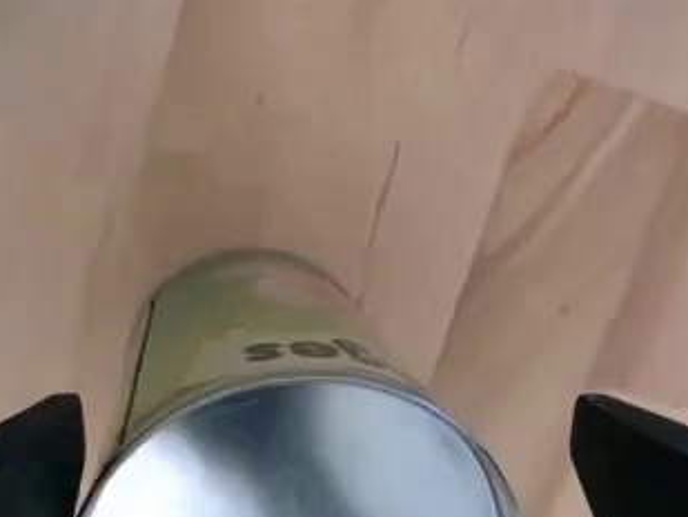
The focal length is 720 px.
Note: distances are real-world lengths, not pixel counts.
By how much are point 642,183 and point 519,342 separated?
54 mm

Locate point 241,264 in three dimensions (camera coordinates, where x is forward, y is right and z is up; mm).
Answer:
(183, -26, -2)

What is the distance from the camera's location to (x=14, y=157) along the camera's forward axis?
0.172 m

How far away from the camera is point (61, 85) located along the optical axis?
0.563 ft

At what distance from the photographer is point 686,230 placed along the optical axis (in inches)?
8.30

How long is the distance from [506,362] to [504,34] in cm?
8.7

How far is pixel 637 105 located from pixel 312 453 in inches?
5.59

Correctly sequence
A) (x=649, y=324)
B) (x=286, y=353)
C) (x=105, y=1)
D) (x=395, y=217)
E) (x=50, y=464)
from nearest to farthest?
1. (x=50, y=464)
2. (x=286, y=353)
3. (x=105, y=1)
4. (x=395, y=217)
5. (x=649, y=324)

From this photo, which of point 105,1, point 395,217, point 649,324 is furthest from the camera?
point 649,324

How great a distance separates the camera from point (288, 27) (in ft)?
0.590

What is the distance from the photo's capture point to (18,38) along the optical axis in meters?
0.168

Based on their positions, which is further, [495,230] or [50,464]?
[495,230]

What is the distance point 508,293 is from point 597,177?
0.039 meters

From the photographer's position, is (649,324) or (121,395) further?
(649,324)

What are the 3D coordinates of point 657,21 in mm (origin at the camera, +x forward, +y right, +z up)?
(198, 80, 61)

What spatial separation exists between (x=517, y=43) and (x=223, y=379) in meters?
0.132

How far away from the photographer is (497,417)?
21.0 centimetres

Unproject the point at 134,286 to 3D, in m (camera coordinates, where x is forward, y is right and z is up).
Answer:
(0.183, -0.055, -0.007)

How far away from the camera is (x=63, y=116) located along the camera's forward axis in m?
0.173

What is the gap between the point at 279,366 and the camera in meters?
0.101

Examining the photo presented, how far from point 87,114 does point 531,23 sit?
113 millimetres

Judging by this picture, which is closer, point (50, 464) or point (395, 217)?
point (50, 464)

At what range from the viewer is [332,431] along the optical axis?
107 mm
